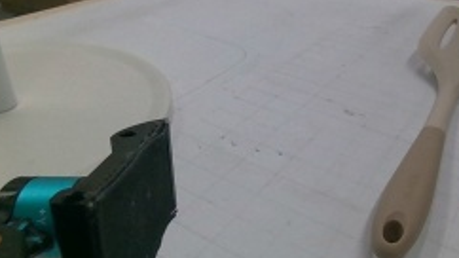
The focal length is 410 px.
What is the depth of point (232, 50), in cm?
38.4
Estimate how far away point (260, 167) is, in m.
0.237
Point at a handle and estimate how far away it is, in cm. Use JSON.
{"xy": [406, 198], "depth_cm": 19.7}
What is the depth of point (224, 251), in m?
0.184
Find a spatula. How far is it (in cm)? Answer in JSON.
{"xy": [448, 44], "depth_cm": 36.3}
